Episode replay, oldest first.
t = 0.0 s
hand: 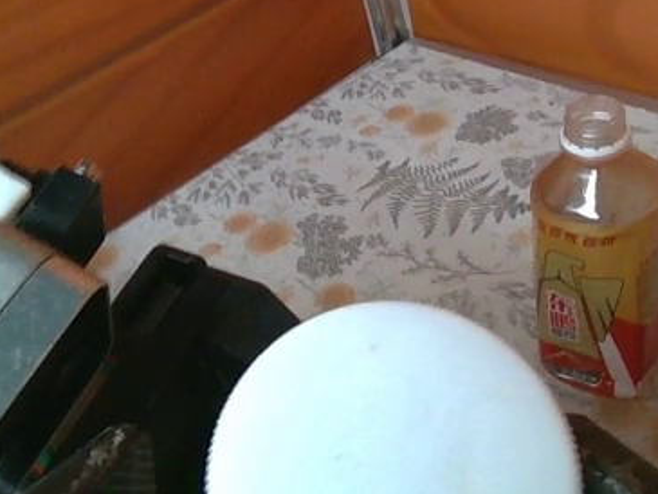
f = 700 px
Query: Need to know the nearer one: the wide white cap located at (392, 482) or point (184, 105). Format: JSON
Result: {"value": "wide white cap located at (392, 482)"}
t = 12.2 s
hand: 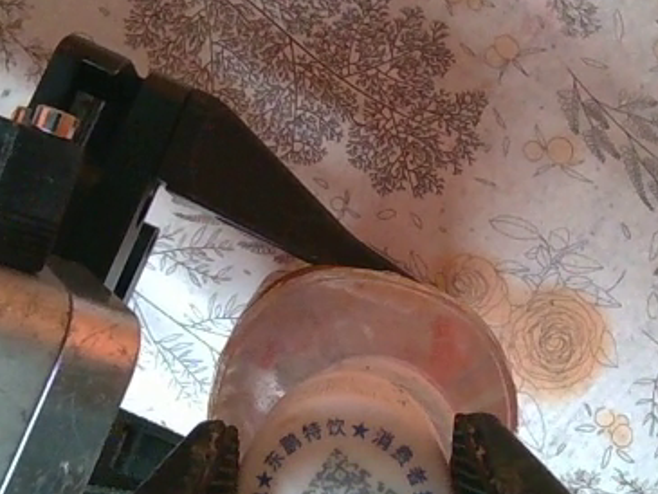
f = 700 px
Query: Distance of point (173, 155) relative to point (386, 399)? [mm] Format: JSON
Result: {"value_mm": 74}
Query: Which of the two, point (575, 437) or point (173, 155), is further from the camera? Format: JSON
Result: {"value": "point (575, 437)"}
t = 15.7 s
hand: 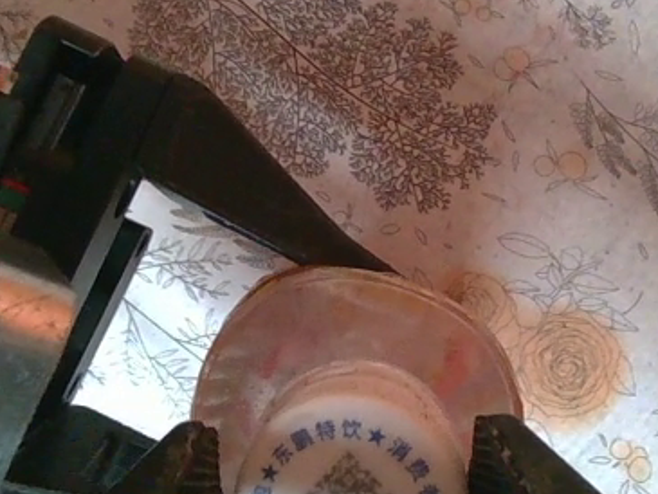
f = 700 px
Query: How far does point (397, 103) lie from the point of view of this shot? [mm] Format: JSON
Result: {"value_mm": 276}
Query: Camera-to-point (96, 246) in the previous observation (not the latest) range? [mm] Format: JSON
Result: {"value_mm": 144}
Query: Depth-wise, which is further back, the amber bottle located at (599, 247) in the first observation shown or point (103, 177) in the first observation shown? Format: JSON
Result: {"value": "point (103, 177) in the first observation shown"}
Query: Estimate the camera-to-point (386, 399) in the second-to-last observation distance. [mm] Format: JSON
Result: {"value_mm": 97}
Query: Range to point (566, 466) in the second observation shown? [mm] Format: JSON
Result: {"value_mm": 288}
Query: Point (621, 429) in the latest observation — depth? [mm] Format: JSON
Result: {"value_mm": 270}
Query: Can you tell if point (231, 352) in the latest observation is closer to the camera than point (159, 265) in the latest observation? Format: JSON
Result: {"value": true}
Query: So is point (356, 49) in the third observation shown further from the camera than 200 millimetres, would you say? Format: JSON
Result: {"value": true}
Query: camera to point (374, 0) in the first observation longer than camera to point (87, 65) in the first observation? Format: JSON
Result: {"value": true}
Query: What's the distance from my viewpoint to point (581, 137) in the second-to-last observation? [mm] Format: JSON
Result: {"value_mm": 285}
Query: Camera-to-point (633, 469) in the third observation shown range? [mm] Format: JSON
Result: {"value_mm": 269}
